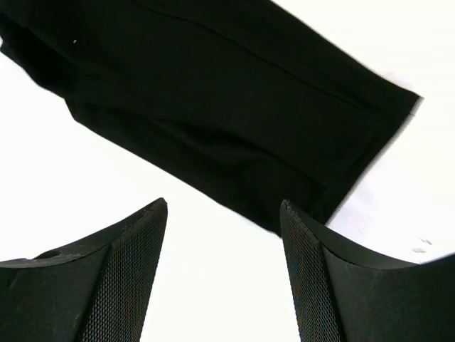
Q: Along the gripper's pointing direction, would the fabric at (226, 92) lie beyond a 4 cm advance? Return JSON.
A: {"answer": true}
